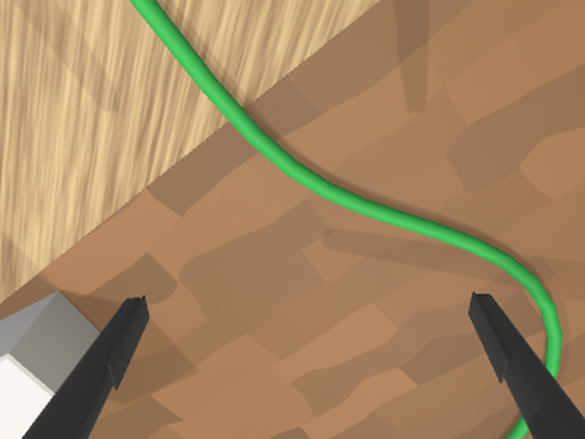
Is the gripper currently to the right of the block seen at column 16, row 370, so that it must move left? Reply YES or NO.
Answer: YES.
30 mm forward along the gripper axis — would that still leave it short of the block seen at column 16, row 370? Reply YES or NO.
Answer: NO.
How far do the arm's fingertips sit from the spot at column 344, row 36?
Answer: Distance is 9.0 cm.
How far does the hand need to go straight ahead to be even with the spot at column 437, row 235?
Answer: I'd say 5.2 cm.
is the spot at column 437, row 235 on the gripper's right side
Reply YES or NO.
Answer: YES.
